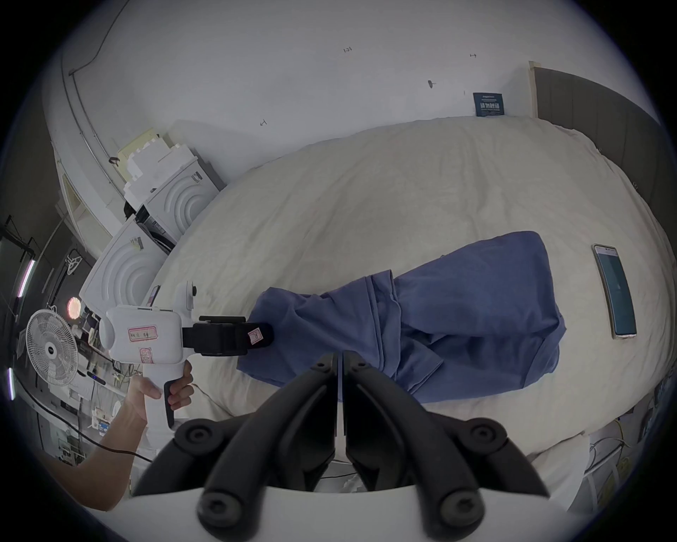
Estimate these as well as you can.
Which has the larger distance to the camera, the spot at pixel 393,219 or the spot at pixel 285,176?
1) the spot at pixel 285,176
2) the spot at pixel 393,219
1)
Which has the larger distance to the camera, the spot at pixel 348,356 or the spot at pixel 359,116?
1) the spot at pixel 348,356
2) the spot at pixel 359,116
2)
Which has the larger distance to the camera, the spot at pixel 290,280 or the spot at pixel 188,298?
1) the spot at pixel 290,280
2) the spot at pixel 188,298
1)
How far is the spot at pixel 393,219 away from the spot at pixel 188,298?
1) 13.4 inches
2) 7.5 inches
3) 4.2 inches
1)
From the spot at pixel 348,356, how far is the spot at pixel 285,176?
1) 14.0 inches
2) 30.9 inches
2)
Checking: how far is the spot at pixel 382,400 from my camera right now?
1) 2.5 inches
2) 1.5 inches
1)
